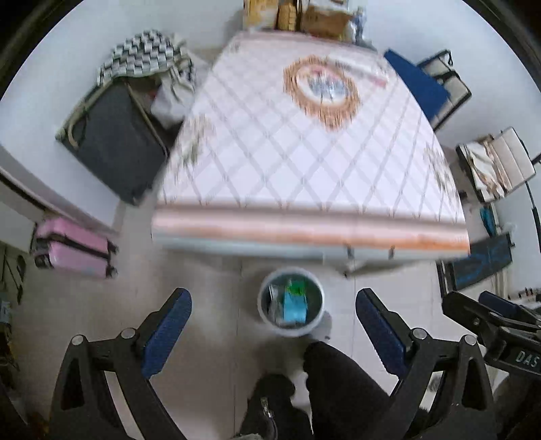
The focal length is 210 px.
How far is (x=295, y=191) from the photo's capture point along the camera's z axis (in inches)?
14.69

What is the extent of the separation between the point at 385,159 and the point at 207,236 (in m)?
0.422

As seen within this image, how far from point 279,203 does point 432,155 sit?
0.484m

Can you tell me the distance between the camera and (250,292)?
1011 mm

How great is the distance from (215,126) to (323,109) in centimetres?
27.3

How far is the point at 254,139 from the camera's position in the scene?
0.413 metres

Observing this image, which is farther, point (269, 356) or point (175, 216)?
point (269, 356)

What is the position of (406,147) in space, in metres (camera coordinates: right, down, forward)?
(0.356, -0.221, 0.434)

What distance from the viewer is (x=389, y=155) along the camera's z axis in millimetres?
418

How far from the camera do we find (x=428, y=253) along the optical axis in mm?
359

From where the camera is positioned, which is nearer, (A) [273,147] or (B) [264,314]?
(A) [273,147]

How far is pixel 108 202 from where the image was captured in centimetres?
93.8

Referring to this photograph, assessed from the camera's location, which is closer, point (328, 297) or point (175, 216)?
point (175, 216)

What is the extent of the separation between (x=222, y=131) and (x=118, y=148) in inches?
32.34

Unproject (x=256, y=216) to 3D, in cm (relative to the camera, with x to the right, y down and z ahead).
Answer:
(-2.6, -2.4, 35.3)

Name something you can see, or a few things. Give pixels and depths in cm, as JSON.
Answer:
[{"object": "floor", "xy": [209, 338], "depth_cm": 90.8}, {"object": "tabletop", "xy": [304, 162], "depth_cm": 39.6}, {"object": "bin", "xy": [291, 306], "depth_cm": 76.9}, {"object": "table", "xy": [304, 141], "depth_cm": 41.5}]

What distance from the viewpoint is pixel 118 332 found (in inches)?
33.30

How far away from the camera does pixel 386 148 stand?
0.426 m
